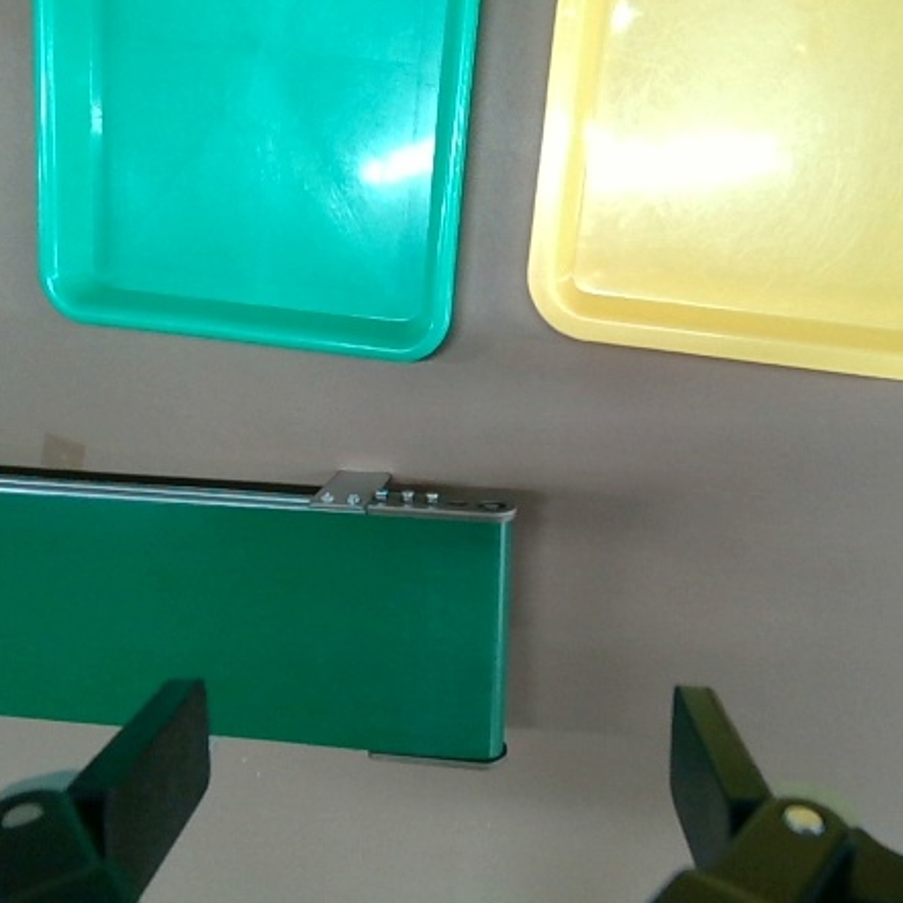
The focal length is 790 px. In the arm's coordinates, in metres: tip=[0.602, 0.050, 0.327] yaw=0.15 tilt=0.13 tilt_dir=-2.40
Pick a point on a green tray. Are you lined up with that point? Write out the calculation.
Green tray: pixel (256, 84)
Going straight down, the gripper lands at: (535, 411)
Offset right in the image ≈ -0.164 m
Offset up in the image ≈ 0.195 m
Image right, in the arm's axes = (cos(yaw), sin(yaw)) = (cos(0.15), sin(0.15)) = (0.989, 0.149)
Image up, in the arm's axes = (-sin(yaw), cos(yaw)) = (-0.149, 0.989)
Move = offset right · image right + offset up · image up = -0.164 · (0.989, 0.149) + 0.195 · (-0.149, 0.989) = (-0.191, 0.168) m
Goal = tip + move = (0.602, 0.050) + (-0.191, 0.168) = (0.411, 0.218) m
Distance to move = √((-0.191)² + 0.168²) = 0.254 m
Lined up (within 0.02 m)? 0.254 ≥ 0.02, so no
